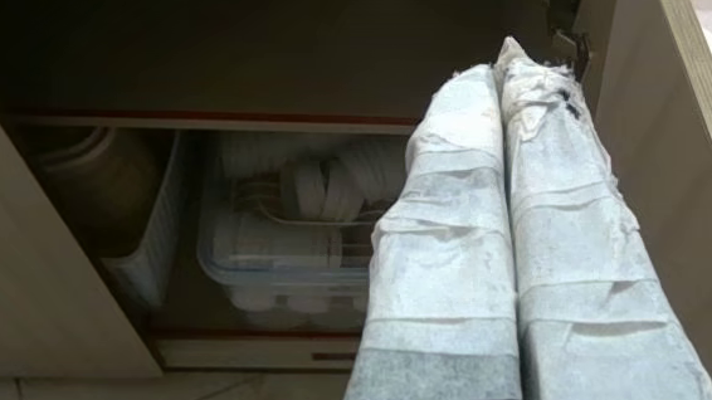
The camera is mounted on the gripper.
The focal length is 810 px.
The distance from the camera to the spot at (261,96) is 79.4 cm.
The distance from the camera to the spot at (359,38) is 82.7 cm.
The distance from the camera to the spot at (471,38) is 82.2 cm.
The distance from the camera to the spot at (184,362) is 113.6 cm.
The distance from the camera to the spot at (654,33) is 37.9 cm.
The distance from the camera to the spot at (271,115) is 78.7 cm.
